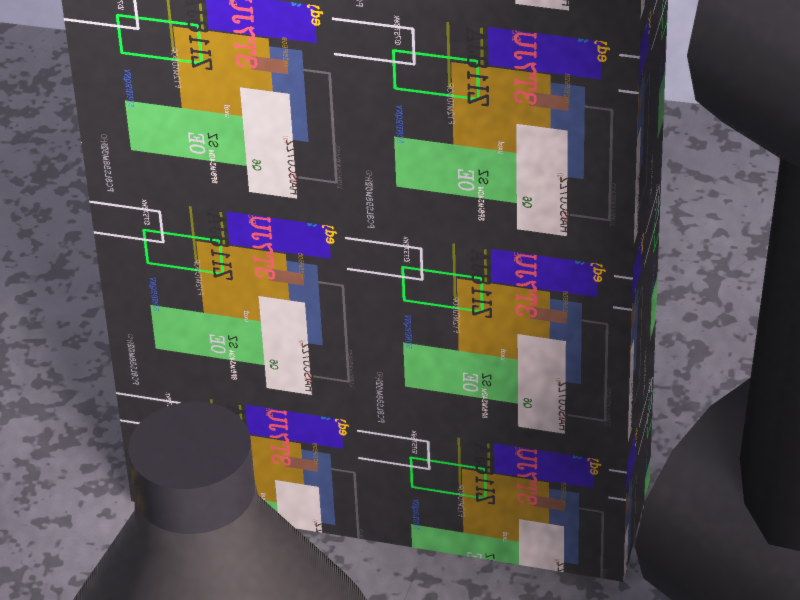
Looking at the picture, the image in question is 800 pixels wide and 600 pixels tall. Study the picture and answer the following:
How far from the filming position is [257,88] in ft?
3.131

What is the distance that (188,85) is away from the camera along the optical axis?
37.84 inches

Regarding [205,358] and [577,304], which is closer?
[577,304]

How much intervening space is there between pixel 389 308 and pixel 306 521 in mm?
124

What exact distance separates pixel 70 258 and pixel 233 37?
0.983ft

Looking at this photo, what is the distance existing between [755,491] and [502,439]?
202 mm

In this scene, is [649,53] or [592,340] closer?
[649,53]

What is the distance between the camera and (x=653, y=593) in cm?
107.0

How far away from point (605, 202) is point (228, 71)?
13.3 cm

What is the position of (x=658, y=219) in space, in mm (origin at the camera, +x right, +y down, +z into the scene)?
(92, -29, 1018)

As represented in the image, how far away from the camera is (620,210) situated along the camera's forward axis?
3.120ft

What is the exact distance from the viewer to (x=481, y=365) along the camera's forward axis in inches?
39.99

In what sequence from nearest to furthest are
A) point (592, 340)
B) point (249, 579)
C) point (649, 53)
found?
point (249, 579) < point (649, 53) < point (592, 340)

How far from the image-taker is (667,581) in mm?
886

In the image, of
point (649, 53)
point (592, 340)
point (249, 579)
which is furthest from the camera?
point (592, 340)

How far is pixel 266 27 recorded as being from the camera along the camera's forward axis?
93.6cm

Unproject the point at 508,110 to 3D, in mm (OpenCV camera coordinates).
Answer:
(35, -62, 934)

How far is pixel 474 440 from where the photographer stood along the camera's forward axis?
1.042m

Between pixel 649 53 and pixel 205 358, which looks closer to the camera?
pixel 649 53

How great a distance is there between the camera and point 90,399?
115.7cm

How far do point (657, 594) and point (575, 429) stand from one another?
84 millimetres

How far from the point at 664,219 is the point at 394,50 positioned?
1.060 feet

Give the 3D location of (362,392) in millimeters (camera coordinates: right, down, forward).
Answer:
(-14, 34, 1040)
